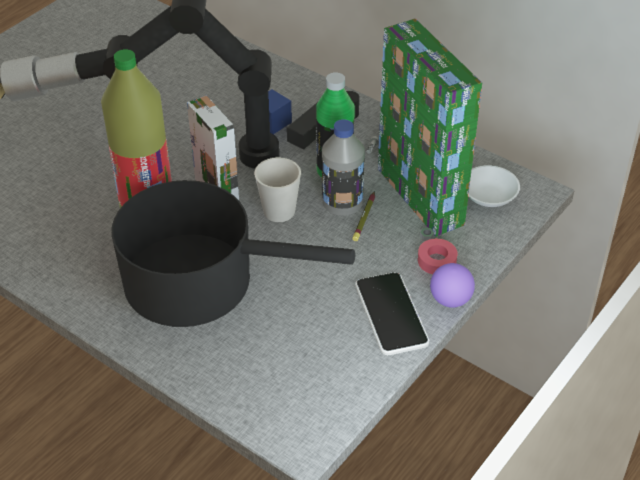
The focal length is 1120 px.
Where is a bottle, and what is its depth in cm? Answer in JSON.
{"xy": [134, 129], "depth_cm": 164.5}
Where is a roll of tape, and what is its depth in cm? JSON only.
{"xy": [436, 249], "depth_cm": 174.9}
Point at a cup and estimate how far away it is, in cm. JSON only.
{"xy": [278, 187], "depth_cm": 174.2}
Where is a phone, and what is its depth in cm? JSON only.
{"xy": [391, 313], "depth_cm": 165.7}
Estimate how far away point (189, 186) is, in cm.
171.2
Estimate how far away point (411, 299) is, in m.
1.68
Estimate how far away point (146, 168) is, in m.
1.70
